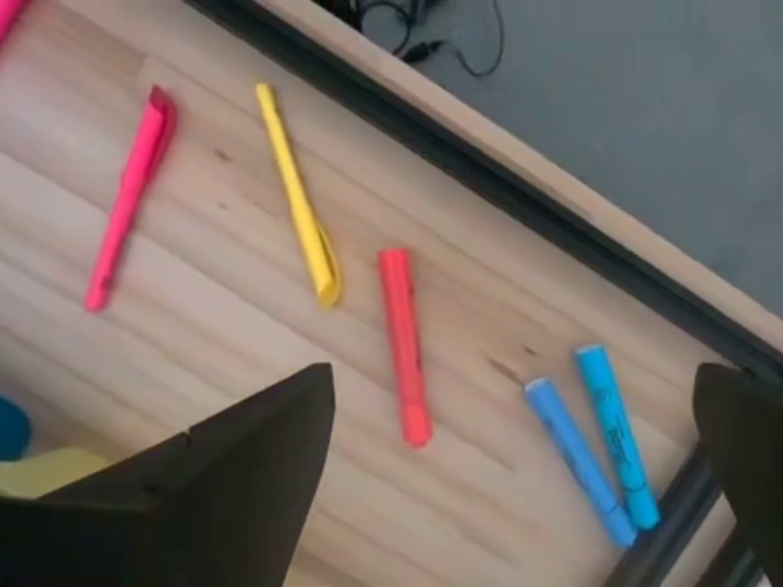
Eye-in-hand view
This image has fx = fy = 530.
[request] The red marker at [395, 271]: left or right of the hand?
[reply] Left.
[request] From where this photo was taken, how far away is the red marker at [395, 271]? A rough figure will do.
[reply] Approx. 310mm.
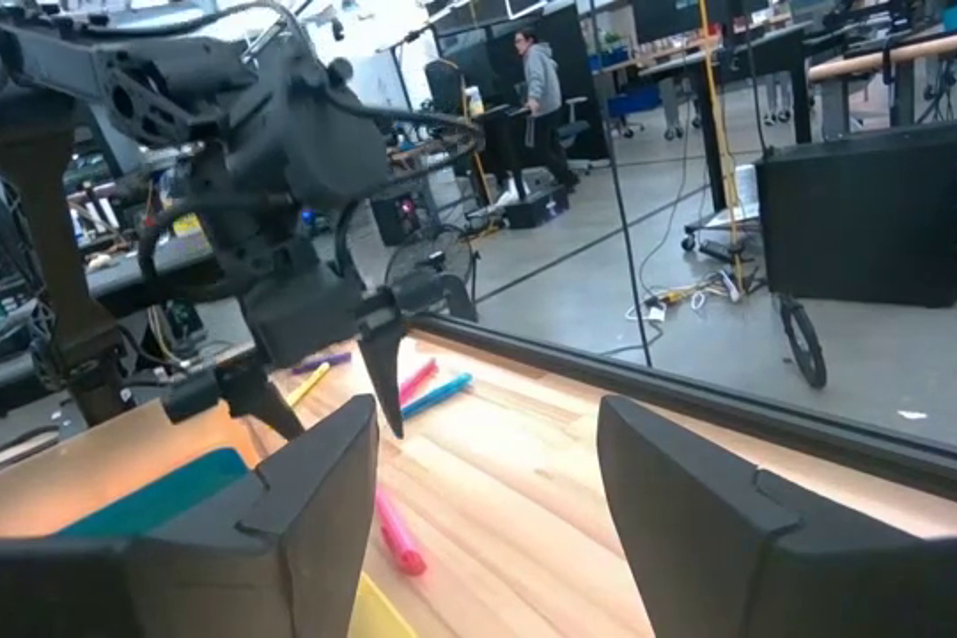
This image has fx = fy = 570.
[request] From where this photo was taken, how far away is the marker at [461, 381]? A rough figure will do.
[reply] Approx. 551mm.
